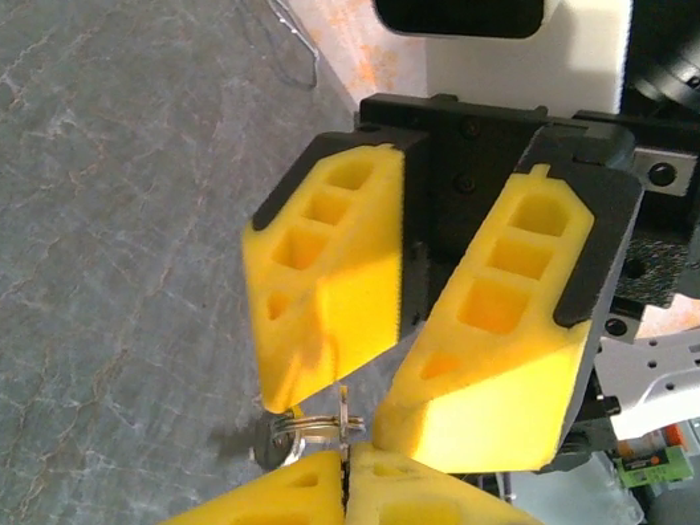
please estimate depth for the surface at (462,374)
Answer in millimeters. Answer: roughly 83 millimeters
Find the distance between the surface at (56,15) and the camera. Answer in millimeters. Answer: roughly 314 millimeters
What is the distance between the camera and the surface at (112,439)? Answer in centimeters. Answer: roughly 23.5 centimeters
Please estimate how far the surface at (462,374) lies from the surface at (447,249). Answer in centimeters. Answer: roughly 7.5 centimeters
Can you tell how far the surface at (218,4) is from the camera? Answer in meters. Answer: roughly 0.466 meters
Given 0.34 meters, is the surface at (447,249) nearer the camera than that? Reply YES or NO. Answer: YES
